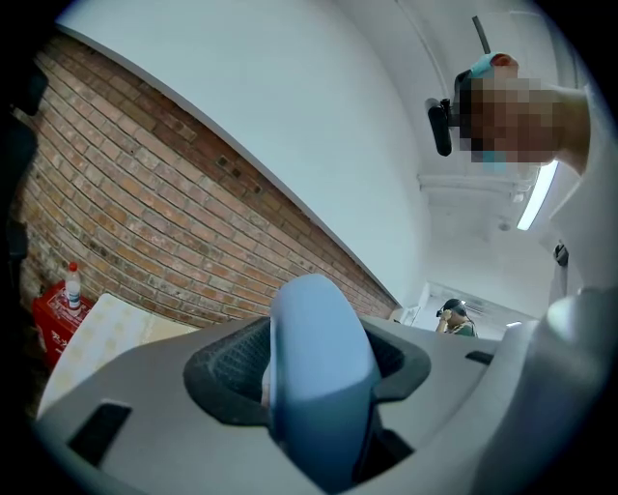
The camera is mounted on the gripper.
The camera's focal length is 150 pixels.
Is pixel (230, 196) nearer the camera than pixel (315, 377) is? Answer yes or no.
no
Is the camera closer to pixel (422, 195) than to pixel (412, 139)? Answer yes or no.
no
If you stretched a string from pixel (422, 195) straight to pixel (412, 139), how long would it be? No need to be exact.
34 inches
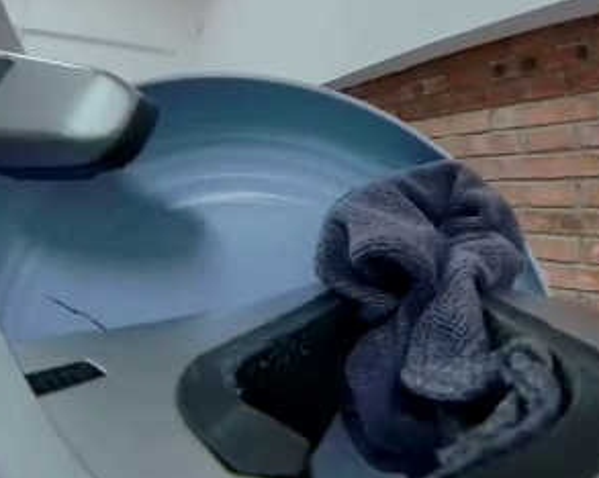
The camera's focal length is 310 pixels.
Is pixel (597, 88) nearer the camera than pixel (199, 176) is? Answer yes or no.
no
Is the camera closer to pixel (411, 321) than to pixel (270, 60)? Answer yes or no.
yes
If you stretched a string from pixel (579, 313) straight to pixel (469, 109), how long would it be? No need to be exact.
29 inches
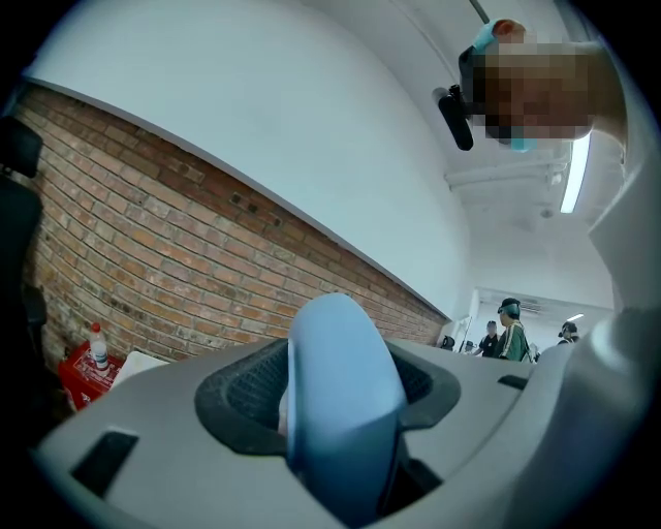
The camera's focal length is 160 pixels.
Is pixel (383, 299) nearer the camera than pixel (340, 377) is? Answer yes or no.
no
Is the camera closer to pixel (417, 243) than to pixel (365, 240)? Answer yes or no.
no
If you stretched a string from pixel (340, 377) straight to pixel (383, 299), how long would it be? No need to be exact.
49 inches
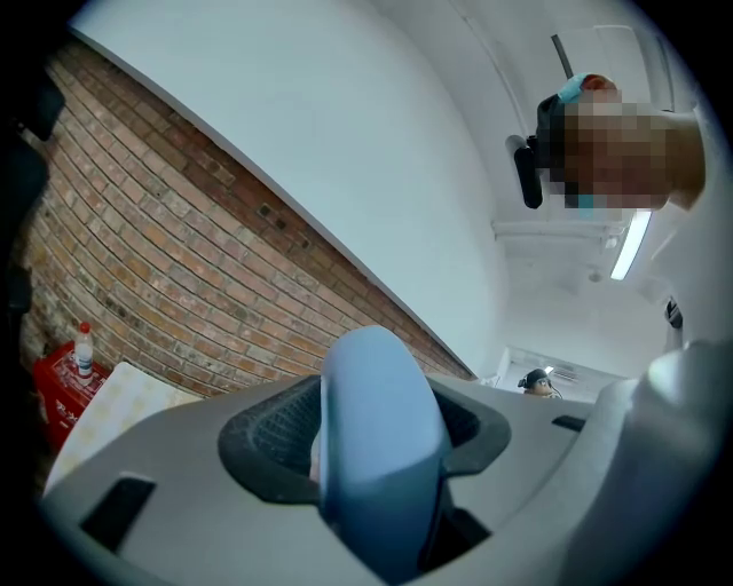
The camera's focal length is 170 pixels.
Is pixel (499, 177) nearer the camera than pixel (286, 195) is? Answer yes or no.
no
Is the camera closer to pixel (483, 160) than to pixel (444, 246)? Answer yes or no.
no
If you stretched a string from pixel (234, 279) straight to pixel (472, 270), how long would it be? No need to be exact.
67 inches
